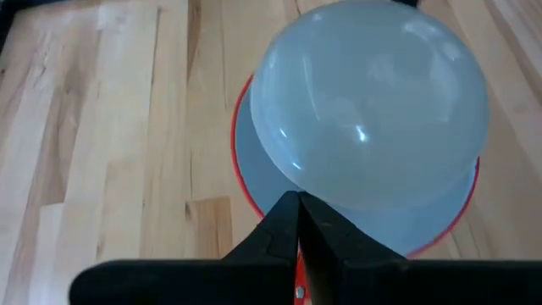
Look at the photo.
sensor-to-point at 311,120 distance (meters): 0.108
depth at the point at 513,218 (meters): 0.231
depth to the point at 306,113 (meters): 0.108
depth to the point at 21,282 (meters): 0.269
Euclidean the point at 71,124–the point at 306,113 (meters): 0.348
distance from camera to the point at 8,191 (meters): 0.311
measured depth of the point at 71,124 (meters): 0.335
